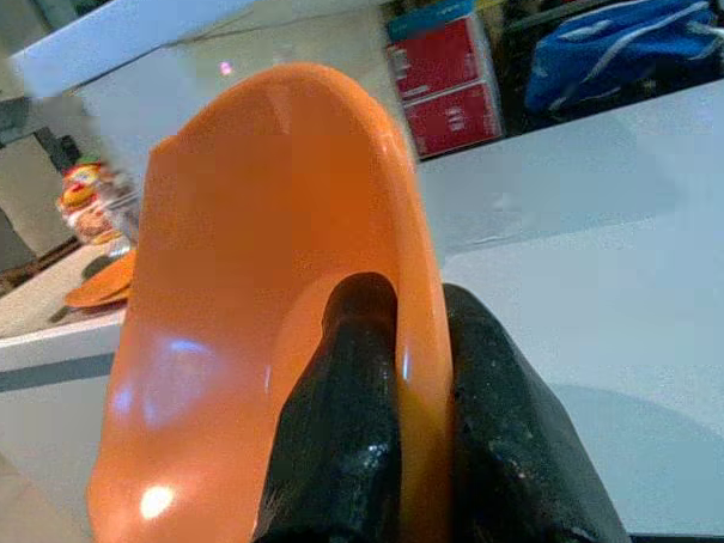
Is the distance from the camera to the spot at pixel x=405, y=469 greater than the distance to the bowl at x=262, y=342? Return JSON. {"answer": false}
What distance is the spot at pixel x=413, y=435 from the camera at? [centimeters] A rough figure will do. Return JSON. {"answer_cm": 6}
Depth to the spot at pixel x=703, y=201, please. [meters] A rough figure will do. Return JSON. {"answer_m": 0.42}
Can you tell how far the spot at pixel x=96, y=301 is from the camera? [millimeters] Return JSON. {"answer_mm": 563}
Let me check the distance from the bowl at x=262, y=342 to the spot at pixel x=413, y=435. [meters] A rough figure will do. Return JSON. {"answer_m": 0.14}
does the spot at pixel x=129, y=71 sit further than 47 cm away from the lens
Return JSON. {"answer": false}
